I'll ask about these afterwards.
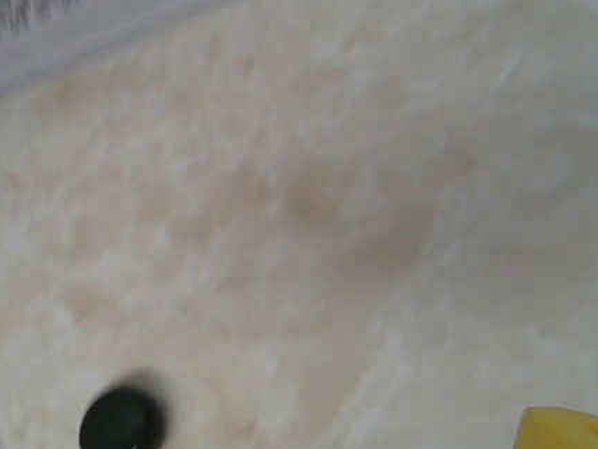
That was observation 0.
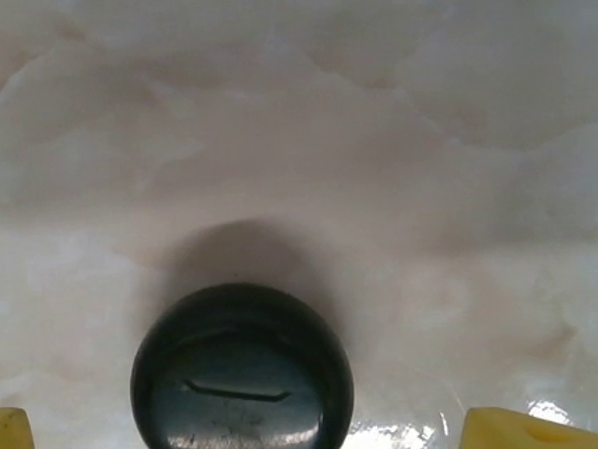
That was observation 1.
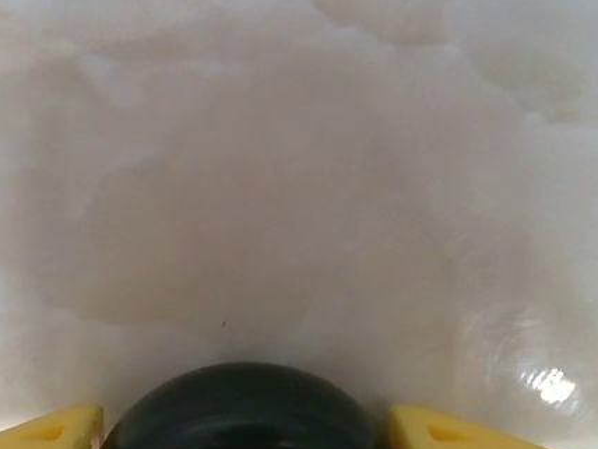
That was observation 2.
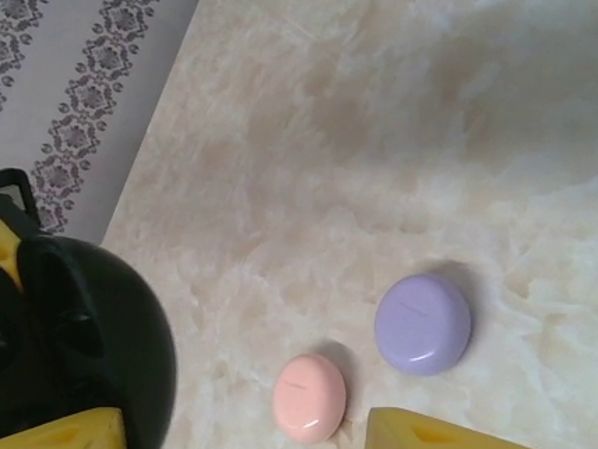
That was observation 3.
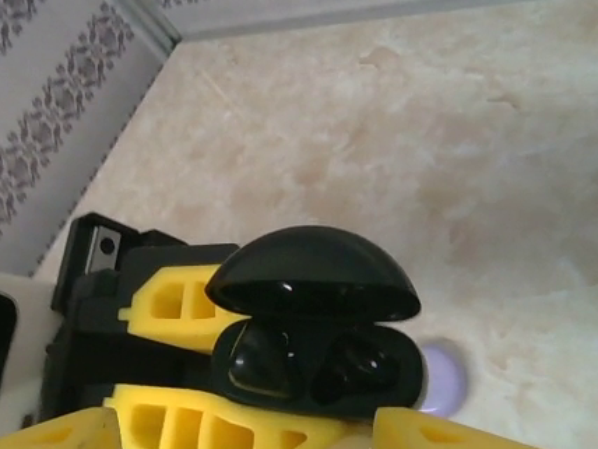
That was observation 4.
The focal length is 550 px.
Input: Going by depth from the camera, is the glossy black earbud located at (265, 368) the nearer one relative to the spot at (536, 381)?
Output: Yes.
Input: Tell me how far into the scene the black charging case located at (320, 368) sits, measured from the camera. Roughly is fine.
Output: ~123 mm.
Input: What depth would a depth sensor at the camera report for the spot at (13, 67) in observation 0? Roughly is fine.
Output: ~528 mm.
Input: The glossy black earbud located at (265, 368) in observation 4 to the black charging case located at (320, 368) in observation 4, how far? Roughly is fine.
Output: ~13 mm.
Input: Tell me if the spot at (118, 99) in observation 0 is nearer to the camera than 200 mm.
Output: No.
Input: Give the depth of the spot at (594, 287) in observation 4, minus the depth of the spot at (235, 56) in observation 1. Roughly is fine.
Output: 244 mm.
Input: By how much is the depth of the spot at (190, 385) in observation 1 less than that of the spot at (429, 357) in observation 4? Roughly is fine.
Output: 258 mm.
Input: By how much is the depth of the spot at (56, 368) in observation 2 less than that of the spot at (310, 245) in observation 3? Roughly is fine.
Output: 285 mm.
